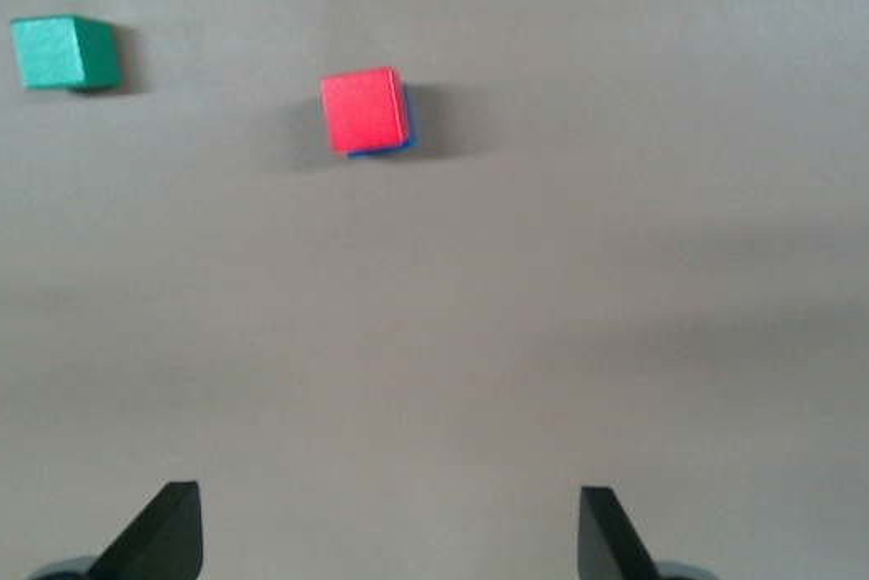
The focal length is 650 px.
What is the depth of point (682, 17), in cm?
49.3
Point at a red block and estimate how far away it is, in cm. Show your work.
Location: (361, 108)
Opposite edges: (359, 70), (374, 153)
Apparent span = √((374 - 359)² + (153 - 70)²) = 84 px
True span ≈ 5.6 cm
Depth = focal length × true span / apparent span = 650 × 5.6 / 84 = 43.3 cm
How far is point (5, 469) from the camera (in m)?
0.619
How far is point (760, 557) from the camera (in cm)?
60.2
